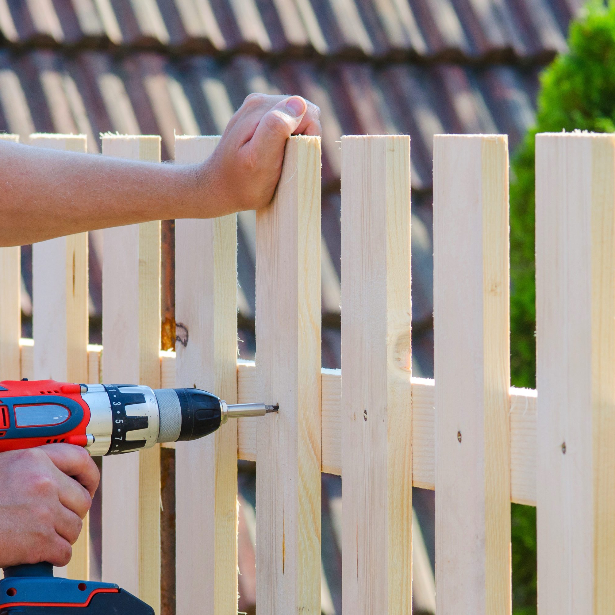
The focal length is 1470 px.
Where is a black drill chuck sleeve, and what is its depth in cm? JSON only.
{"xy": [198, 413], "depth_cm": 123.2}
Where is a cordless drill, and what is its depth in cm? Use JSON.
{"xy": [32, 593], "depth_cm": 117.8}
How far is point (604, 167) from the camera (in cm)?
101.5
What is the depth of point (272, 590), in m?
1.255
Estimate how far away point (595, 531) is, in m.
1.026
